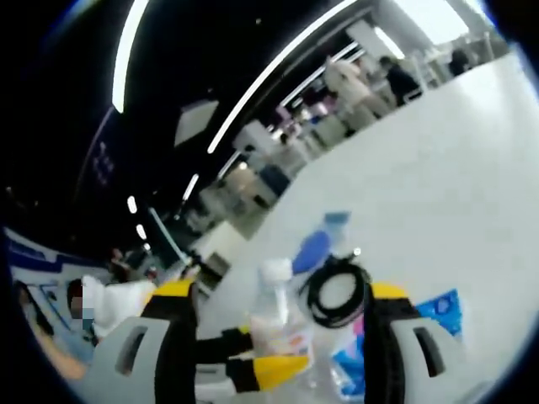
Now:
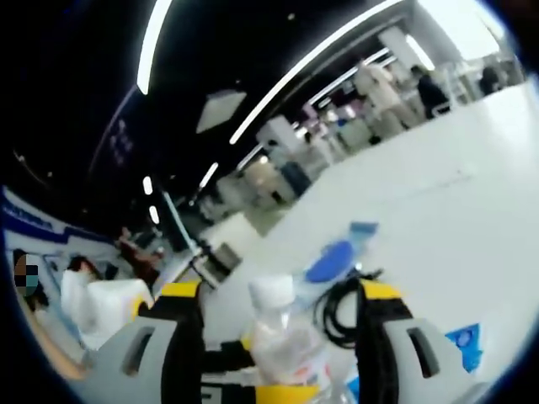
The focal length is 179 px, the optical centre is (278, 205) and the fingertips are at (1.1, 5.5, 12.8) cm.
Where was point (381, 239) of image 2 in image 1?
[354, 225]
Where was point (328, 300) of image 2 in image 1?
[310, 287]
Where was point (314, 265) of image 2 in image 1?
[296, 257]
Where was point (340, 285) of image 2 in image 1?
[320, 272]
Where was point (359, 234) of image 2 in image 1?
[333, 224]
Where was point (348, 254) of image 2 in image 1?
[325, 243]
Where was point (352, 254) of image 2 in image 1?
[328, 242]
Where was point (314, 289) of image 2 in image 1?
[297, 280]
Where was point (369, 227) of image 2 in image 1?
[342, 217]
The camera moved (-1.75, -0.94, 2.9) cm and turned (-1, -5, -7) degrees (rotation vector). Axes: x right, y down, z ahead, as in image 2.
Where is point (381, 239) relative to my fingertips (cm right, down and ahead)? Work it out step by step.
In image 1: (354, 225)
Lens distortion: too large to triangulate
Depth by eye ≈ 29.6 cm
Right of the camera ≈ 19.6 cm
Down from the camera ≈ 6.5 cm
Offset = (right, down, depth) - fingertips = (19.6, 6.5, 29.6) - (1.1, 5.5, 12.8) = (18.5, 1.0, 16.8) cm
Between the fingers? no
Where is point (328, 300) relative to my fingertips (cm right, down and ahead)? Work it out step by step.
In image 1: (310, 287)
Lens distortion: too large to triangulate
Depth by eye ≈ 24.9 cm
Right of the camera ≈ 7.8 cm
Down from the camera ≈ 15.1 cm
Offset = (right, down, depth) - fingertips = (7.8, 15.1, 24.9) - (1.1, 5.5, 12.8) = (6.7, 9.6, 12.1) cm
Between the fingers? no
